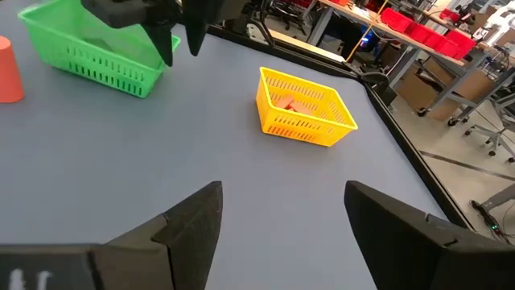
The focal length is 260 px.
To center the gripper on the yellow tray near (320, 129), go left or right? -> Right, that's it.
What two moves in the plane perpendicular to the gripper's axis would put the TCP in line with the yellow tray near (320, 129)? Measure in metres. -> Shift 0.082 m to the right and 0.056 m down.
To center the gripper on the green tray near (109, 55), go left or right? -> Left, that's it.
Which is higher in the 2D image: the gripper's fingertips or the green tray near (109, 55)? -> The green tray near (109, 55) is higher in the 2D image.
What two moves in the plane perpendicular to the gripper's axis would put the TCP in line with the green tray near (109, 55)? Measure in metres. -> The sideways and vertical offset from the gripper's axis to the green tray near (109, 55) is 0.177 m to the left and 0.050 m up.
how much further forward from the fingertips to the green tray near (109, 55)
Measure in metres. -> It's 0.212 m.
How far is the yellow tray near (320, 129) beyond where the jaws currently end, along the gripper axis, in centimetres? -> About 27.7 cm along the axis.
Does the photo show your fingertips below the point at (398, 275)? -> No.
